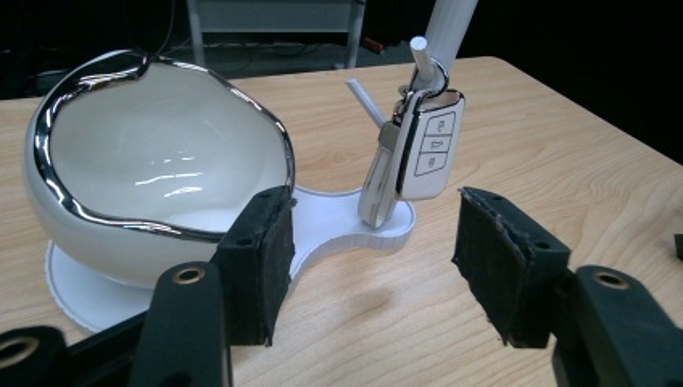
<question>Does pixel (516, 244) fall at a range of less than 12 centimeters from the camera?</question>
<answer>yes</answer>
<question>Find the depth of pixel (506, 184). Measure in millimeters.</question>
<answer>about 362 millimeters</answer>
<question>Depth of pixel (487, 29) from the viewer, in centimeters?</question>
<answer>about 107.0 centimeters</answer>
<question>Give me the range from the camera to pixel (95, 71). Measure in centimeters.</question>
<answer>about 16.3 centimeters</answer>
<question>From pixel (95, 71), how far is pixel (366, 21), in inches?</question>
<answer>about 91.3 inches</answer>
